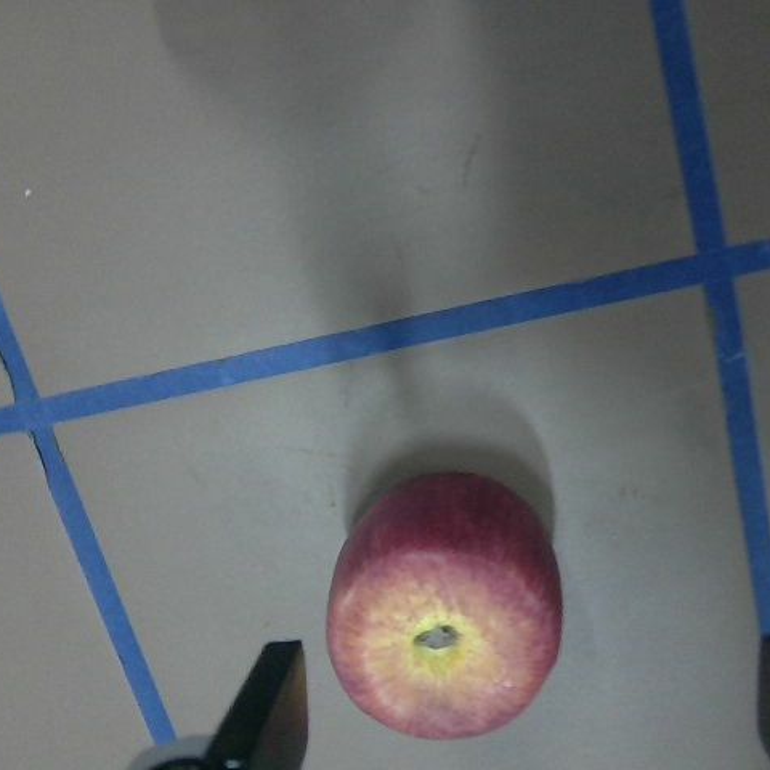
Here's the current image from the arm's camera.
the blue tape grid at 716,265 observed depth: 239mm
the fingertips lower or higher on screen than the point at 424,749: higher
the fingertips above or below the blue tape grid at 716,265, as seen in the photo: below
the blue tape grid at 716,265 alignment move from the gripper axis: right by 66mm; up by 87mm
